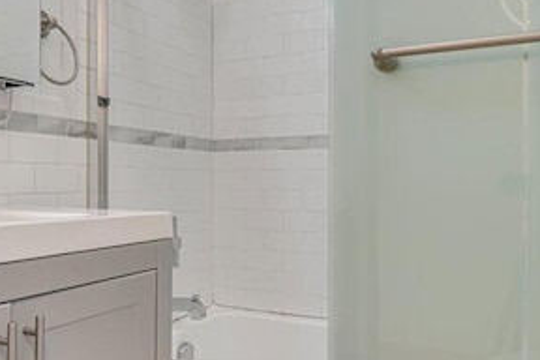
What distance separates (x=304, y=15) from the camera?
8.29 ft

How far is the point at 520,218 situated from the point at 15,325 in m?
1.06

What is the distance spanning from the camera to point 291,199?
101 inches

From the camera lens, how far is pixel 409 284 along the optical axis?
1500mm

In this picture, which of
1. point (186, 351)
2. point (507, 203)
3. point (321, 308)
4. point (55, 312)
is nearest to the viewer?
point (55, 312)

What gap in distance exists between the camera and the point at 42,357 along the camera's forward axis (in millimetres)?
905

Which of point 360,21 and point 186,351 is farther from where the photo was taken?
point 186,351

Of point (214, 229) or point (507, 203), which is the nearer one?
point (507, 203)

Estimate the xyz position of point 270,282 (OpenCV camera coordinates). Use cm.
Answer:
(0, 43, 259)

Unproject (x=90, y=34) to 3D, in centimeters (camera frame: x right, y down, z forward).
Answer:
(-58, -47, 190)

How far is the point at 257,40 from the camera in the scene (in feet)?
8.59

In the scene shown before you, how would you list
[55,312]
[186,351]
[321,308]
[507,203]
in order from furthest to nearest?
1. [321,308]
2. [186,351]
3. [507,203]
4. [55,312]

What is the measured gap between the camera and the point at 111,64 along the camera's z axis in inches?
77.6

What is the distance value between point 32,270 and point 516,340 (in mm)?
1047

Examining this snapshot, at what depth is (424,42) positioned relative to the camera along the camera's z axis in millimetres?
1478

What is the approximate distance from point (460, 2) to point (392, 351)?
835 mm

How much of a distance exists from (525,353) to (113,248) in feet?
3.03

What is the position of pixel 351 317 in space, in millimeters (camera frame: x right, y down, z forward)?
(199, 345, 1567)

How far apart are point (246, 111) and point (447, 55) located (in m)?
1.29

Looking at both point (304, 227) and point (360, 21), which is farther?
point (304, 227)

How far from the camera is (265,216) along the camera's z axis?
260cm

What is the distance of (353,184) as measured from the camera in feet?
5.11

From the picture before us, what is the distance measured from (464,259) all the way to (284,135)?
4.09 ft
